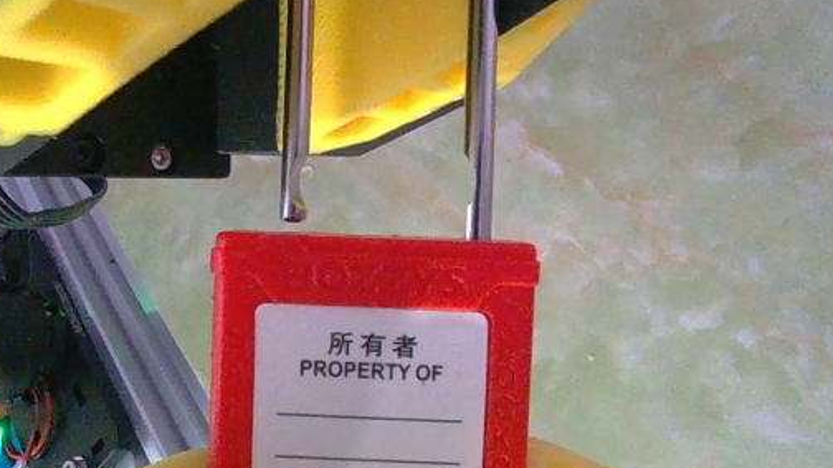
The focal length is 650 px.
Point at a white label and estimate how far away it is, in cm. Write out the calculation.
Pixel: (369, 394)
Edges: (253, 430), (483, 440)
Span in the image = √((483 − 253)² + (440 − 430)²) = 230 px
Physical span ≈ 2.7 cm
Depth = focal length × physical span / span in the image = 650 × 2.7 / 230 = 7.6 cm
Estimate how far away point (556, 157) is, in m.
0.262
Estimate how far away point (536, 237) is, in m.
0.257
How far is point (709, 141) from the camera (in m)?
0.233
